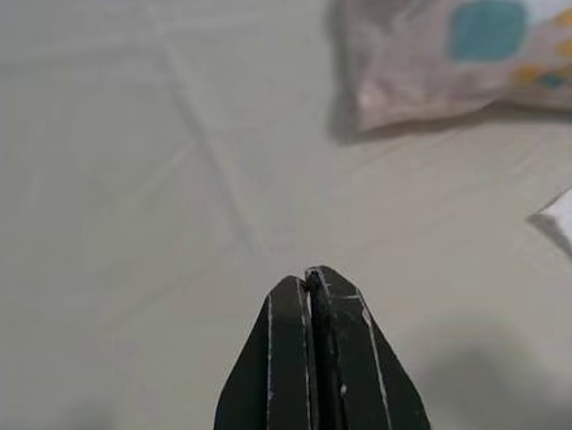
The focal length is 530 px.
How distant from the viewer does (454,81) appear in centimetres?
37.8

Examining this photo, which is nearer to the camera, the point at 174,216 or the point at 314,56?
the point at 174,216

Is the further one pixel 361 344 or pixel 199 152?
pixel 199 152

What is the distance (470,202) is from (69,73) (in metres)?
0.405

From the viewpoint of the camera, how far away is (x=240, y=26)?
0.536 meters

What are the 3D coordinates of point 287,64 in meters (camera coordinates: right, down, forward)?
(0.001, -0.140, 0.499)

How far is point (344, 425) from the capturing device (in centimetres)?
6.7

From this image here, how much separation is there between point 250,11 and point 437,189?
0.914 feet

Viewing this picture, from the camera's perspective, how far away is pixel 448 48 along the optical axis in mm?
376

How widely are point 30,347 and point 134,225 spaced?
0.123 metres

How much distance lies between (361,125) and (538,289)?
0.185m

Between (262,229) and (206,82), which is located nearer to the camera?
(262,229)

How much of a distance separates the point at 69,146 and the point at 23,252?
110 mm

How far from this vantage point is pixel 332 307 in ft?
0.282

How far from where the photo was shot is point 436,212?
0.401m

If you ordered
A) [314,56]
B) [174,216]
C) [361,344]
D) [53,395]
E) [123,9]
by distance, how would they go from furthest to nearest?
[123,9]
[314,56]
[174,216]
[53,395]
[361,344]

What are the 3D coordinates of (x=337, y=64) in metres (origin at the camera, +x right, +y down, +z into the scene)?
(0.047, -0.137, 0.490)

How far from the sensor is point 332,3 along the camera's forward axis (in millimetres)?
534

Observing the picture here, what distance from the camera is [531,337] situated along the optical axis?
1.151 feet

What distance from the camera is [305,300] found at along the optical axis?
0.307 feet

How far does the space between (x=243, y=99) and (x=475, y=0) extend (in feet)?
0.687

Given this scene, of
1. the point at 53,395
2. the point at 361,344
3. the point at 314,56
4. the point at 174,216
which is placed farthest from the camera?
the point at 314,56

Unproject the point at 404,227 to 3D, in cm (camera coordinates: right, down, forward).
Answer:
(8.8, 1.0, 39.9)
